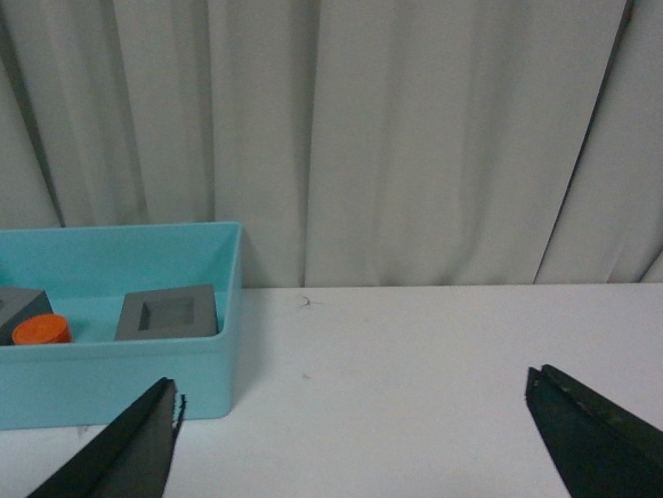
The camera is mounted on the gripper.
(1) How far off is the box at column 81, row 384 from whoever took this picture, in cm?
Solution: Its depth is about 38.6cm.
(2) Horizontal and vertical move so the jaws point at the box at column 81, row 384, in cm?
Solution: Just 19.4cm to the left and 20.1cm down.
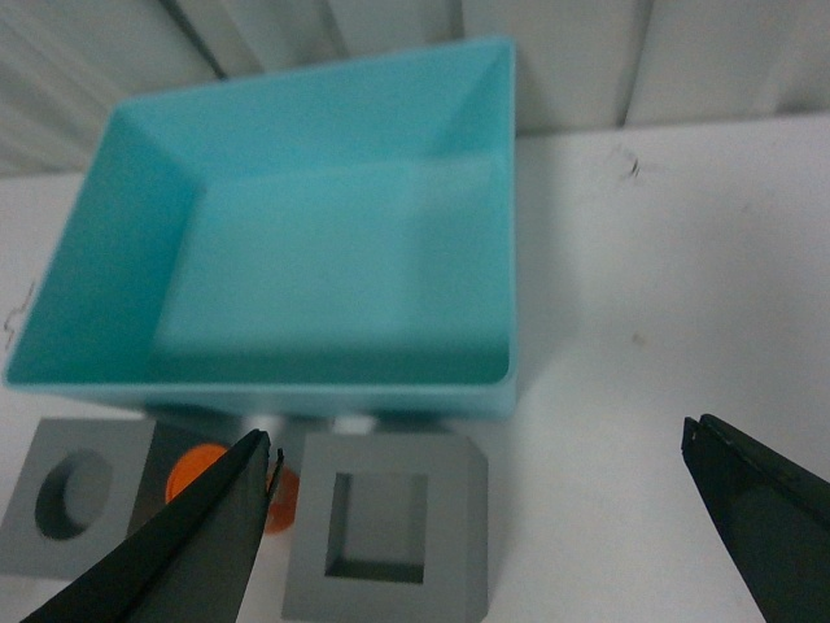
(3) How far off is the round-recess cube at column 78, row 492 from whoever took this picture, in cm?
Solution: Its depth is about 31.5cm.
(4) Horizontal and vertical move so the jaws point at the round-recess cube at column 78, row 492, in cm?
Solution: Just 21.6cm to the left and 18.1cm down.
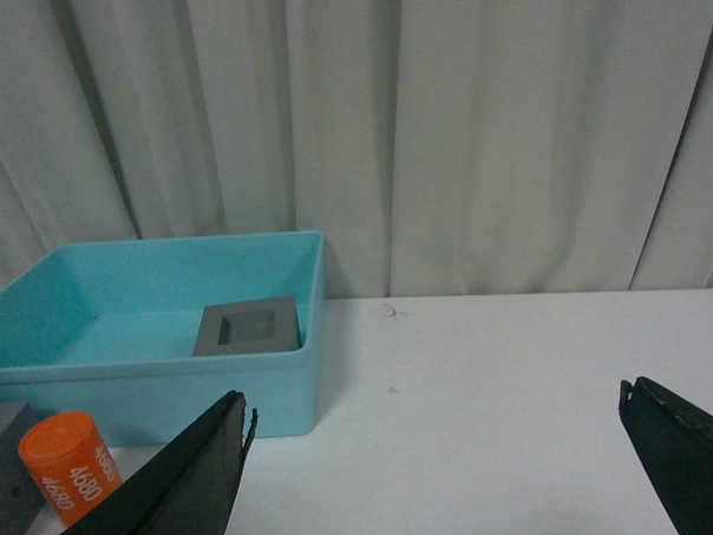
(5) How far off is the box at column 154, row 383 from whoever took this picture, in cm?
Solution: Its depth is about 37.6cm.
